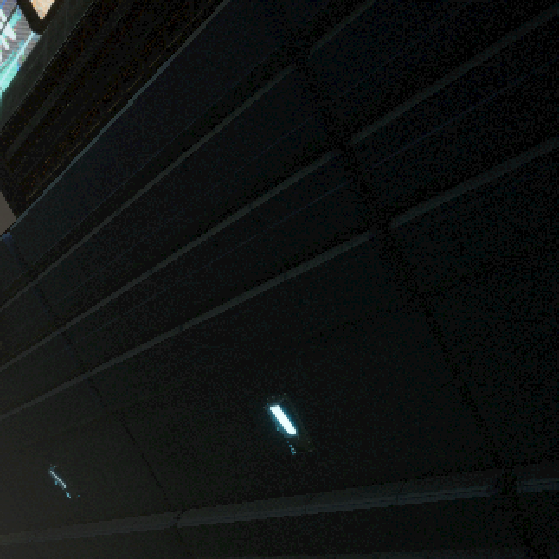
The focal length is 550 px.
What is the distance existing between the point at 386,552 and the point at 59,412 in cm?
657

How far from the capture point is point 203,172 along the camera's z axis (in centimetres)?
694

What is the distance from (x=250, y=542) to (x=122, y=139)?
21.0ft

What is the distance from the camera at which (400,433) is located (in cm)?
684

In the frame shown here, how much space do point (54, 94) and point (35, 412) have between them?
20.1 ft

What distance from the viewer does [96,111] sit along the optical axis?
8.43 metres

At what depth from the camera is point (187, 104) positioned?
22.2 ft

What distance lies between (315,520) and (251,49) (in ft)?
19.9

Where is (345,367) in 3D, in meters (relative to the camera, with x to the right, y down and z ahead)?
(0.80, 1.14, 6.97)

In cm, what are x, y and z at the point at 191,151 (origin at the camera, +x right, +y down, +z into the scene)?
(-110, -150, 698)

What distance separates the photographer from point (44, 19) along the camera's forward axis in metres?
9.55

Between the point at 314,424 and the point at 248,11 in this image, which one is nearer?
the point at 248,11

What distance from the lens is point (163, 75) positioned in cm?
683

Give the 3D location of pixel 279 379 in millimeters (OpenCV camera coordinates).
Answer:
(-14, 1410, 7539)

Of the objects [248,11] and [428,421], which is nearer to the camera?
[248,11]

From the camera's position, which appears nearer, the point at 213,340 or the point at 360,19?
the point at 360,19

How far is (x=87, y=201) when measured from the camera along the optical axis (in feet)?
26.5

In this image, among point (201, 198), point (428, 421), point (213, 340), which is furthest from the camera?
point (213, 340)

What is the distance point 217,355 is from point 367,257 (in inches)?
106

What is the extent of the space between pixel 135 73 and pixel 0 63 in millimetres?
19309

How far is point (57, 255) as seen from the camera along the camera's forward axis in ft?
29.9

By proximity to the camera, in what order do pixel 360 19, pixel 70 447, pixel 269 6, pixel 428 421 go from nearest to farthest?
pixel 360 19
pixel 269 6
pixel 428 421
pixel 70 447

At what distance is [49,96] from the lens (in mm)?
8552
